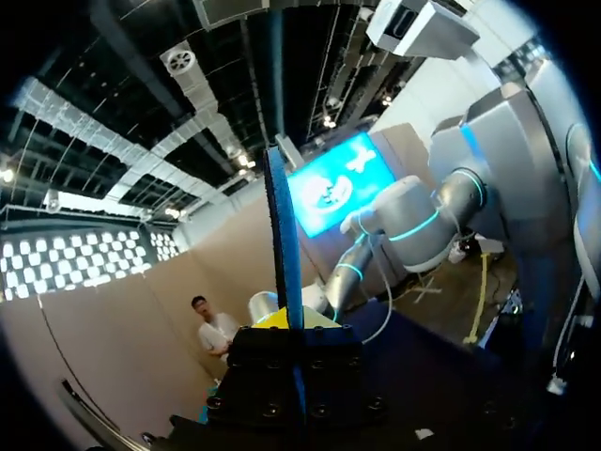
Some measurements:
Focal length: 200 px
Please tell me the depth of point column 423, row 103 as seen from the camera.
The camera is 1.951 m from point column 423, row 103.
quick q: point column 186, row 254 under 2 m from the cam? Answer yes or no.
No.
